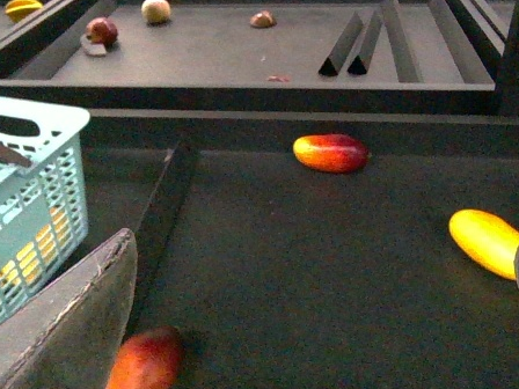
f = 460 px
Given the gripper's current pointing direction, how far ahead of the fingertips is the basket near column 0, row 191? A rough figure will do. Answer in a sentence.
Answer: Counting only the direction the gripper points, the basket near column 0, row 191 is ahead of the jaw tips by 0.28 m.
What's the sideways correction so the jaws line up with the basket near column 0, row 191? A rough figure will do. Answer in a sentence.
Answer: The left-right offset of the basket near column 0, row 191 with respect to the end effector is 0.29 m left.
